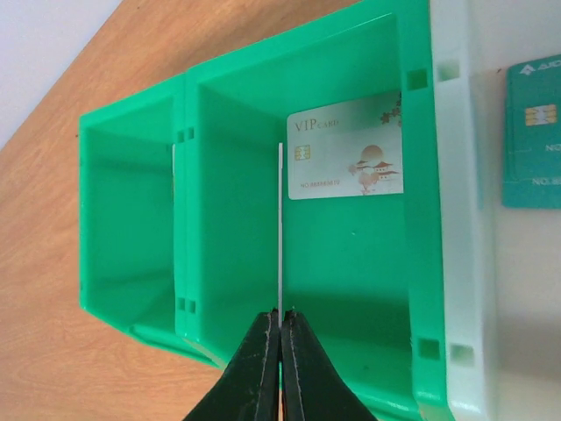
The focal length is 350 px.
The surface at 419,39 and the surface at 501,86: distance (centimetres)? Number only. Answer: 7.7
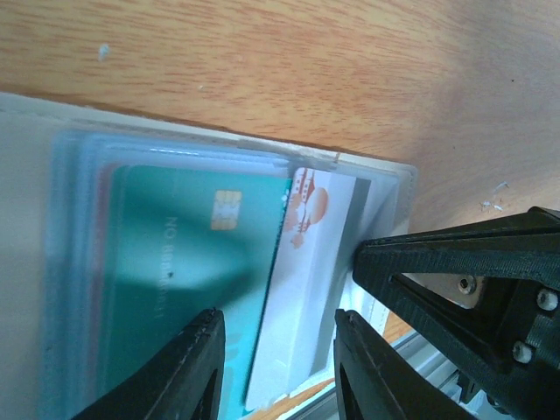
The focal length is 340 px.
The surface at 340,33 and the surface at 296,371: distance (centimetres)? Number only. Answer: 12.6
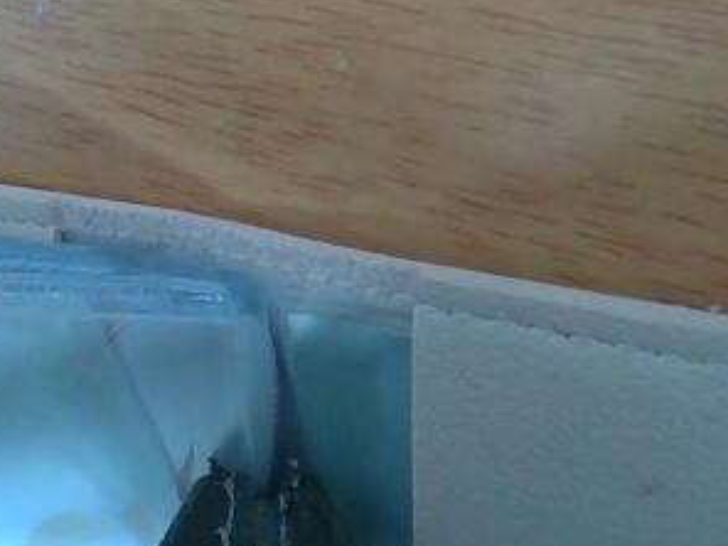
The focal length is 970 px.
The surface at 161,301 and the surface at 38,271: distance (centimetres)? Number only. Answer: 1.5
